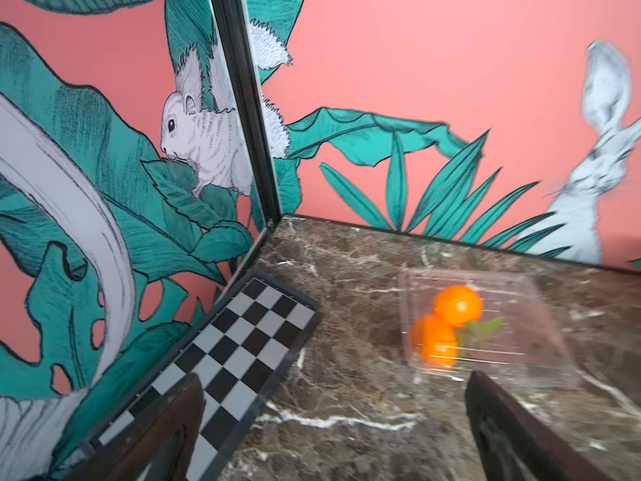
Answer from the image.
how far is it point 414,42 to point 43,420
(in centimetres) 57.4 cm
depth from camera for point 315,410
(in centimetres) I'd estimate 30.9 cm.
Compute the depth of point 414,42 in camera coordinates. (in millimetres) The camera is 355 mm from point 414,42.
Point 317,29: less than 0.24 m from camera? no
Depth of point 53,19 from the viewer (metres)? Its depth is about 0.225 m.
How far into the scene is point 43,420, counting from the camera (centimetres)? It's roughly 27.0 cm from the lens.
